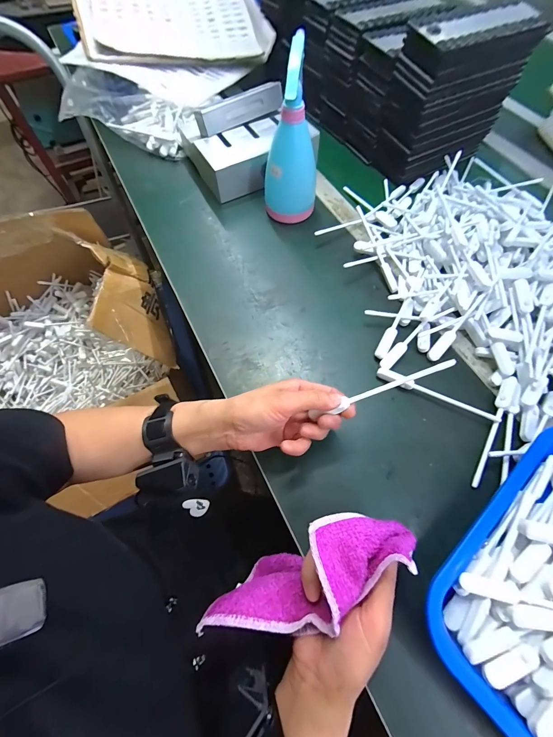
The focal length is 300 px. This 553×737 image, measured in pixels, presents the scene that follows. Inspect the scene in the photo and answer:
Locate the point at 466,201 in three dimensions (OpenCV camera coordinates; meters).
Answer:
(0.300, -0.264, 0.475)

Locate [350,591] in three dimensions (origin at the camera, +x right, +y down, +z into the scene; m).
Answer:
(0.057, 0.172, 0.232)

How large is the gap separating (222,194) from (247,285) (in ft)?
0.612

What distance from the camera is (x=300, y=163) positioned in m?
0.445

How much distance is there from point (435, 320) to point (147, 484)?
407 millimetres

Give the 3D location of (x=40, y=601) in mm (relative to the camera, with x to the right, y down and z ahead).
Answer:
(-137, 135, 175)

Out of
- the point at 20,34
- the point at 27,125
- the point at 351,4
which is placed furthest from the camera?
the point at 27,125

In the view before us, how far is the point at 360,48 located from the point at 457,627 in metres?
0.772

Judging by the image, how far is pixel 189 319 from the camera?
46.4cm

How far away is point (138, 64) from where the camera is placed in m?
0.573

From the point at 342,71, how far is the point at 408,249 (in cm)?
35.7

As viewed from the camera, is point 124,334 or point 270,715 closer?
point 270,715

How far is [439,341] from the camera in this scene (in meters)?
0.397

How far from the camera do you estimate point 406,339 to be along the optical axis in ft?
1.305

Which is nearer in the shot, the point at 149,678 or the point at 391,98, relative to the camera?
the point at 149,678

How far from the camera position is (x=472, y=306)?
39.1 centimetres

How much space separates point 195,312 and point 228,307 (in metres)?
0.056

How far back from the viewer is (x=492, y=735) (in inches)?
9.83

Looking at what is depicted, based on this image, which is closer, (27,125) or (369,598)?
(369,598)

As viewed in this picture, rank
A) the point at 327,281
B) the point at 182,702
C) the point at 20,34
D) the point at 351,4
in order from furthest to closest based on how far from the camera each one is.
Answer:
the point at 20,34 → the point at 351,4 → the point at 327,281 → the point at 182,702

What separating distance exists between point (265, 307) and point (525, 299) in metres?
0.335

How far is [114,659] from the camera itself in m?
0.202

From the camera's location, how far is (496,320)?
0.400 meters
